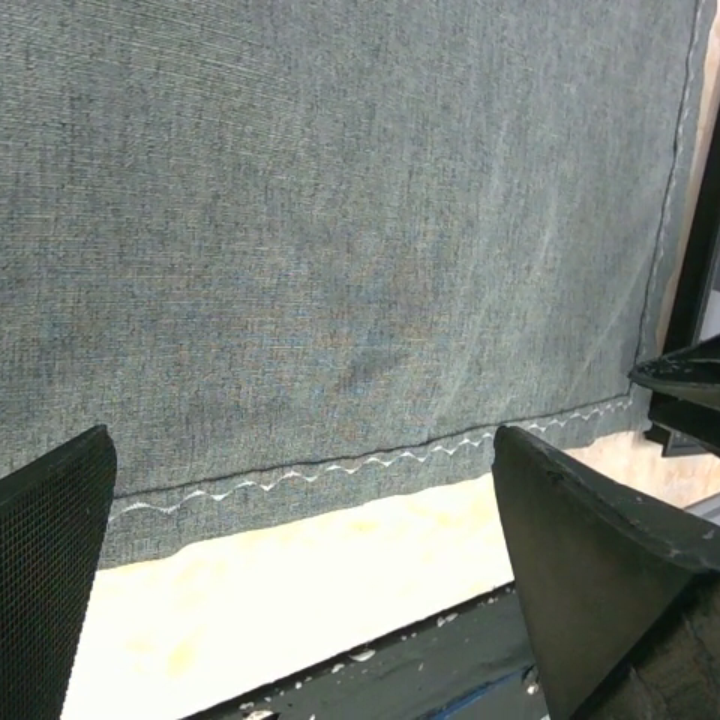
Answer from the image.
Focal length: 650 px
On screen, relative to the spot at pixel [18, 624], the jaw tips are higher.
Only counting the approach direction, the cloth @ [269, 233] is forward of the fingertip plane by 10.8 cm.
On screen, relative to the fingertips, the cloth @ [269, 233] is higher.
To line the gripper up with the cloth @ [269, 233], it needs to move 1.3 cm left.
